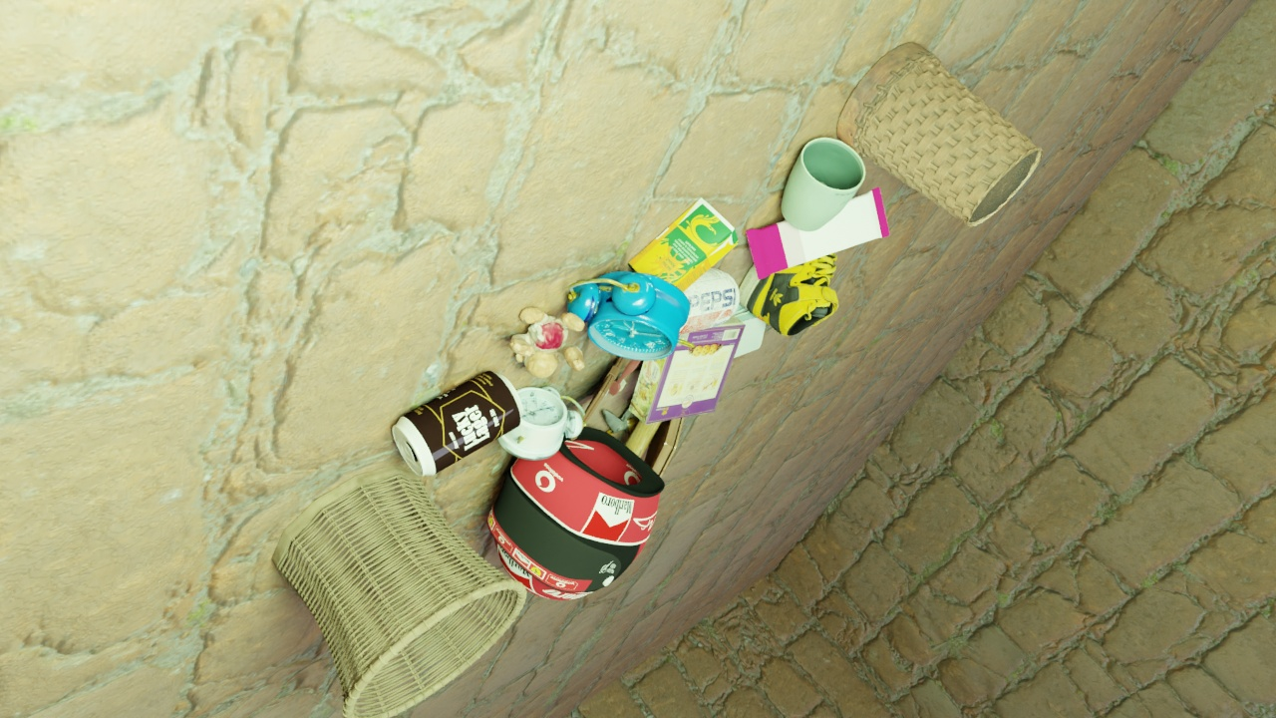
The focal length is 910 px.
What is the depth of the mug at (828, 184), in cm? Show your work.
Edges: (843, 141), (799, 230)
True size ~ 12.6 cm
Size in the image = sqrt((843 - 799)**2 + (230 - 141)**2) = 99 px
Distance from the camera = focal length * true size / size in the image = 910 * 12.6 / 99 = 115.8 cm
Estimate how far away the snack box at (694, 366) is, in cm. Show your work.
Edges: (634, 413), (743, 325)
True size ~ 19.5 cm
Size in the image = sqrt((743 - 634)**2 + (413 - 325)**2) = 140 px
Distance from the camera = focal length * true size / size in the image = 910 * 19.5 / 140 = 126.8 cm
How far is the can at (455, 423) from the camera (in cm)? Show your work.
Edges: (399, 454), (515, 391)
True size ~ 14.3 cm
Size in the image = sqrt((515 - 399)**2 + (454 - 391)**2) = 132 px
Distance from the camera = focal length * true size / size in the image = 910 * 14.3 / 132 = 98.6 cm
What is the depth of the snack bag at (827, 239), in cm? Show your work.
Edges: (750, 255), (885, 211)
True size ~ 19.1 cm
Size in the image = sqrt((885 - 750)**2 + (255 - 211)**2) = 142 px
Distance from the camera = focal length * true size / size in the image = 910 * 19.1 / 142 = 122.4 cm
